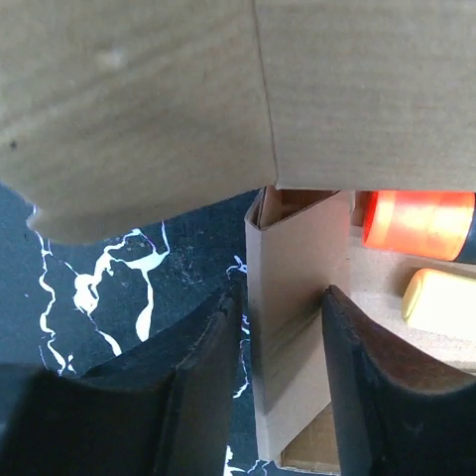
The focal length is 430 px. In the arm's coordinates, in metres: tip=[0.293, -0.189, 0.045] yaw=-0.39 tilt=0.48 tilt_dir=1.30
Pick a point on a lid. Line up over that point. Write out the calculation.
Lid: pixel (419, 89)
Spot straight below the gripper: (280, 293)
Error right in the picture: about 0.030 m
Error up in the picture: about 0.069 m
Picture right, in the arm's axes = (cos(yaw), sin(yaw)) = (cos(-0.39), sin(-0.39)) = (0.925, -0.380)
Picture up, in the arm's axes = (-sin(yaw), cos(yaw)) = (0.380, 0.925)
Move = error right * picture right + error up * picture up = 0.030 * (0.925, -0.380) + 0.069 * (0.380, 0.925) = (0.054, 0.052) m
New position = tip + move = (0.293, -0.189) + (0.054, 0.052) = (0.347, -0.137) m
Distance to move = sqrt(0.054^2 + 0.052^2) = 0.075 m
Lined up before the move (within 0.02 m)? 0.075 >= 0.02, so no
